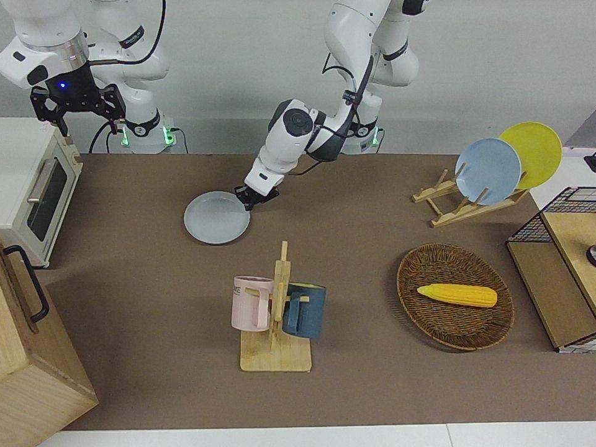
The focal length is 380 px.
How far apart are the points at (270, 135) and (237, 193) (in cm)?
21.2
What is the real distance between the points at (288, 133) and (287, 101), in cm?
13.1
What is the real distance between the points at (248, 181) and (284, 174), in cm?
9.1
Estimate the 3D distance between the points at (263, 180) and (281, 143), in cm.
10.9
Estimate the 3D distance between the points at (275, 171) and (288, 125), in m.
0.122
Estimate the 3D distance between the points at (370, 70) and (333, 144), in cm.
17.8
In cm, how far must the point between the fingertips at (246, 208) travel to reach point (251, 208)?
2.2
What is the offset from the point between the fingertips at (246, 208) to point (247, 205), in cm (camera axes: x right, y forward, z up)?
0.2, -2.4, 0.6
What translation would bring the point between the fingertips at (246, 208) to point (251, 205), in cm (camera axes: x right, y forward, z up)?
1.5, -2.6, 0.6
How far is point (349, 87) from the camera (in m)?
0.870
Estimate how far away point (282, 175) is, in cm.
90.6
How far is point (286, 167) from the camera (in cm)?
88.8
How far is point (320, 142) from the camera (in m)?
0.887
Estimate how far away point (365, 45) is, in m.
0.823
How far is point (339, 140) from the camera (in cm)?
88.3
